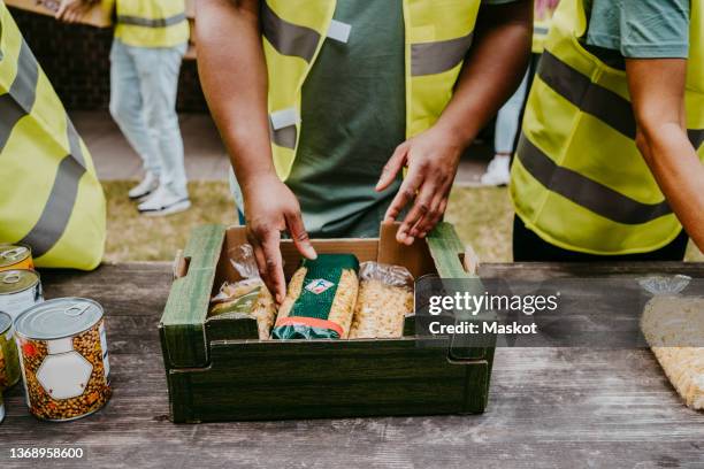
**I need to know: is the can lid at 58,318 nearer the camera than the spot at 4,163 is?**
yes

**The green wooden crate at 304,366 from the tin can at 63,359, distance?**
27 cm

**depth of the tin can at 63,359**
117 cm

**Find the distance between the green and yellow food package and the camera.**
126 cm

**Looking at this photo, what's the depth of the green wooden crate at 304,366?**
119 cm

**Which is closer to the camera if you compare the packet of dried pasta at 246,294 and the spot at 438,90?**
the packet of dried pasta at 246,294

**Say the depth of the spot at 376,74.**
149 cm

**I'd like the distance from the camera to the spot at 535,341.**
141 cm

